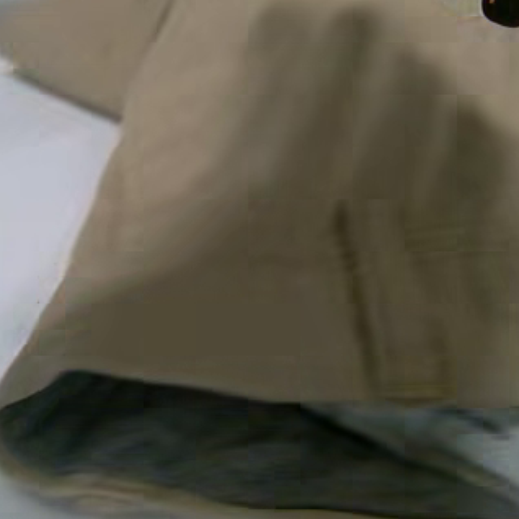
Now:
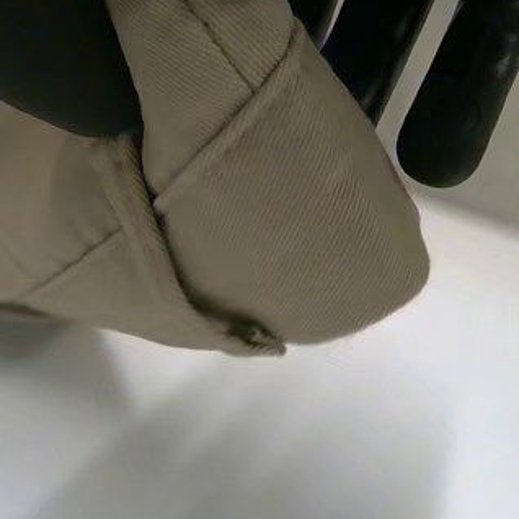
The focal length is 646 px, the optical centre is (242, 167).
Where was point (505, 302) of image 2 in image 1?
out of view
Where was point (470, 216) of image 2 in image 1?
out of view
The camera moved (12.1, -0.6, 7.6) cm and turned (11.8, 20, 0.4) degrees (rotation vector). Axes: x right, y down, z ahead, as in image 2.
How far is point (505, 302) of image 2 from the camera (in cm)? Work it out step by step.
Same point in image 1: out of view, so can't triangulate
Depth ≈ 47.6 cm
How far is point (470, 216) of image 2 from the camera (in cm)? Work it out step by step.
Same point in image 1: out of view, so can't triangulate
Depth ≈ 60.1 cm
